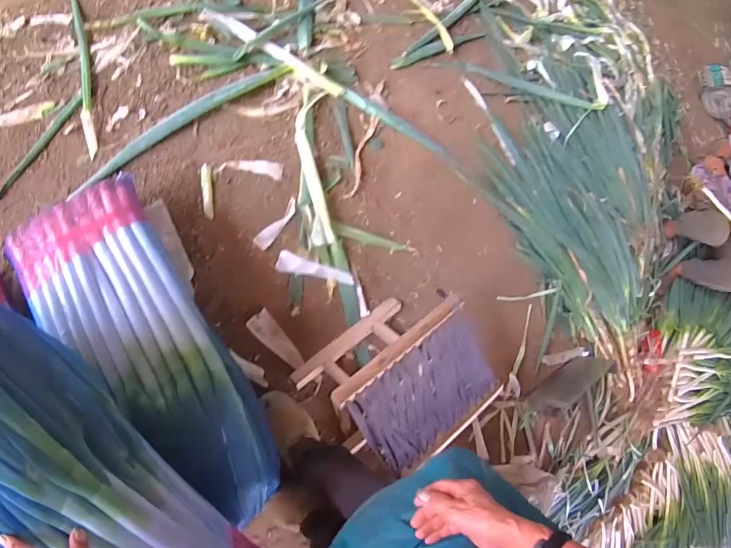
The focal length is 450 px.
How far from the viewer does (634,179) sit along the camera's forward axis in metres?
1.32

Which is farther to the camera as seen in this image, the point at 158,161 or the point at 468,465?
the point at 158,161

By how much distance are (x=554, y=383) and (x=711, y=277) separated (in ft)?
3.45

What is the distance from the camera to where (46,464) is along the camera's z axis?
1.118 ft

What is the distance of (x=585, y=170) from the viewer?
1.29 m

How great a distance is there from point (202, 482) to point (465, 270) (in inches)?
33.85

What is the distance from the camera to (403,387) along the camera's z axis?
2.643 ft

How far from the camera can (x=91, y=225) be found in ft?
2.13

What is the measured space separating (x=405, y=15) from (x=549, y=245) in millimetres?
801

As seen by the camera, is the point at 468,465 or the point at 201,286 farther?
the point at 201,286

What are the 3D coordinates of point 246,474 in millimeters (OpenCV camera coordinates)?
(-195, 332, 672)

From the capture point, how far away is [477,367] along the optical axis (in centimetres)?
88.5

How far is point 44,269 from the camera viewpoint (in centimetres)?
59.7

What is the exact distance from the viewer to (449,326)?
864 mm

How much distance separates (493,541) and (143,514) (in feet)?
1.37

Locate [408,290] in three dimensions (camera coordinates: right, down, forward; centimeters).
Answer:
(10.5, 3.9, 109.9)

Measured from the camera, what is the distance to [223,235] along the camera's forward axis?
921 millimetres

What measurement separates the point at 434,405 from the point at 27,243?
0.81 metres

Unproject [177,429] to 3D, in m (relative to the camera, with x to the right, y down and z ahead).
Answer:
(-0.292, 0.237, 0.622)

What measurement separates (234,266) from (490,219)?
724mm
